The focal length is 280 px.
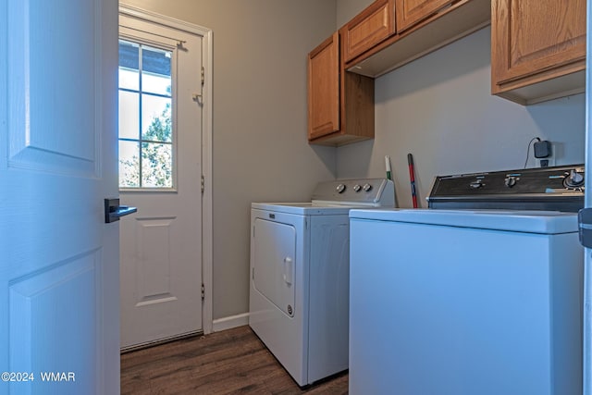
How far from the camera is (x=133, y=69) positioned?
1827 millimetres

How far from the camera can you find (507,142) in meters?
1.41

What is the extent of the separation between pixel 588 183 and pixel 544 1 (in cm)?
104

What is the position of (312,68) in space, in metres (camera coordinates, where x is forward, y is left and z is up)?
(2.34, -0.13, 1.06)

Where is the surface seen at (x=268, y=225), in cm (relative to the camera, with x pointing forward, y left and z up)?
(181, 17, -18)

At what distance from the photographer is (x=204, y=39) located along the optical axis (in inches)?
79.7

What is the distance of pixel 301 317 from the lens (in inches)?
57.5

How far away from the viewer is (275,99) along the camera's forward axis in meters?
2.30

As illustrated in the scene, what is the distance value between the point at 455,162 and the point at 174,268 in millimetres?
1910

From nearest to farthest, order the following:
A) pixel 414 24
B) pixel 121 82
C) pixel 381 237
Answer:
pixel 381 237, pixel 414 24, pixel 121 82

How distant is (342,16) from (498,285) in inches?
98.7

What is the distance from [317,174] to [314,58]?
946 millimetres

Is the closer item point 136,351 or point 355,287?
point 355,287

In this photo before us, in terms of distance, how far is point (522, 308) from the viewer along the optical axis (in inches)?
26.0

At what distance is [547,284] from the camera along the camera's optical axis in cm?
62

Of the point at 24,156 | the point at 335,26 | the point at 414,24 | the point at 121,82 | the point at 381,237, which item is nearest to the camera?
the point at 24,156

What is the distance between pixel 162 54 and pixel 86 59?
1.43 metres

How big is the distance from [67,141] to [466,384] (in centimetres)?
115

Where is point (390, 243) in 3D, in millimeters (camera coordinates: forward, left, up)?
(992, -332, -162)

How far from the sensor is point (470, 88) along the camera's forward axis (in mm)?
1559

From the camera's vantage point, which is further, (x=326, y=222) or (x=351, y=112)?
(x=351, y=112)

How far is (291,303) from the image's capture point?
60.5 inches

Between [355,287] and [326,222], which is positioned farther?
[326,222]
